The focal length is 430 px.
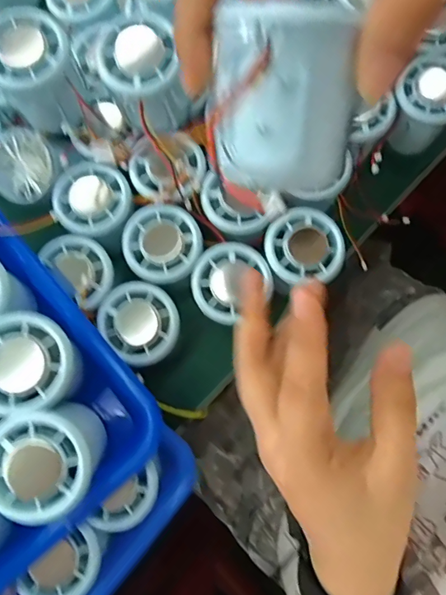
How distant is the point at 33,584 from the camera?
0.276m

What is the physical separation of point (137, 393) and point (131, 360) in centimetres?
3.5

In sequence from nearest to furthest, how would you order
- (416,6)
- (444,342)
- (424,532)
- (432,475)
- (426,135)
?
1. (416,6)
2. (424,532)
3. (432,475)
4. (426,135)
5. (444,342)

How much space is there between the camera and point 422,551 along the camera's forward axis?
256mm

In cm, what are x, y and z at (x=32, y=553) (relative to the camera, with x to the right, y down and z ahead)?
(-12.2, 16.4, 27.7)

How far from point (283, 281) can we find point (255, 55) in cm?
18.7

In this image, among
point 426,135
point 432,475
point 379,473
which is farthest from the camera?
point 426,135

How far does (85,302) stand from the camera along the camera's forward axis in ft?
1.027

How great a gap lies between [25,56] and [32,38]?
0.045 feet

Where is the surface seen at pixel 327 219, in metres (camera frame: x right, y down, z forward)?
(0.077, -0.058, 0.319)

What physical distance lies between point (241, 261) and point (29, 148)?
0.604ft

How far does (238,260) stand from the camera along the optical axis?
0.314m

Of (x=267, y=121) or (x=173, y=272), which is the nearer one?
(x=267, y=121)

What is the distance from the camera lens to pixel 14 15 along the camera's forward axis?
0.286 meters

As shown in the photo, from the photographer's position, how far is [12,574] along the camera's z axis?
270 mm

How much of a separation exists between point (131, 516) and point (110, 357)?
0.107m

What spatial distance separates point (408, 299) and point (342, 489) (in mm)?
383

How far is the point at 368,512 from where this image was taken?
19.5cm

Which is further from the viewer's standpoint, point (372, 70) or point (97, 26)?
point (97, 26)

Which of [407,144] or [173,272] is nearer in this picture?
[173,272]

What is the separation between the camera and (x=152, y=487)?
291 millimetres

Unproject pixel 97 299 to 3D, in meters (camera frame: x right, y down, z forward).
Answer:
(-0.091, 0.001, 0.315)

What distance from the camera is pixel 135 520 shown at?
28.6 cm
